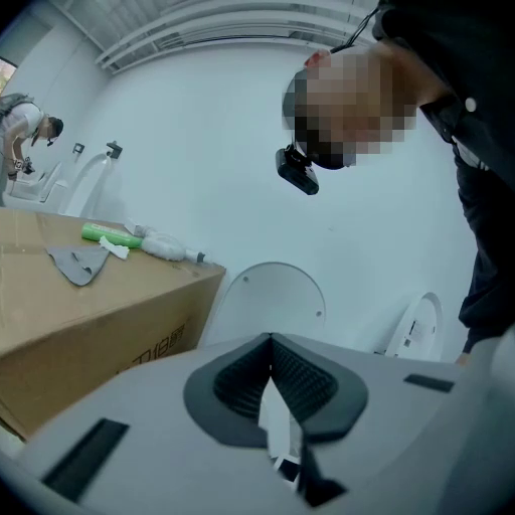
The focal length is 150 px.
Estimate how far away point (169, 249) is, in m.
0.514
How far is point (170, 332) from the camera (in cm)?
41.6
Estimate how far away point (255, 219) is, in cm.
70.2
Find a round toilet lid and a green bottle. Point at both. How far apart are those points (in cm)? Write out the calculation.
Round toilet lid: pixel (272, 298), depth ≈ 48.0 cm
Green bottle: pixel (133, 241), depth ≈ 44.1 cm
Gap in the image plane ≈ 53.2 cm
Depth gap = 48.0 − 44.1 = 3.9 cm
Distance = √(gap in the image plane² + depth gap²) = √(53.2² + 3.9²) = 53.3 cm
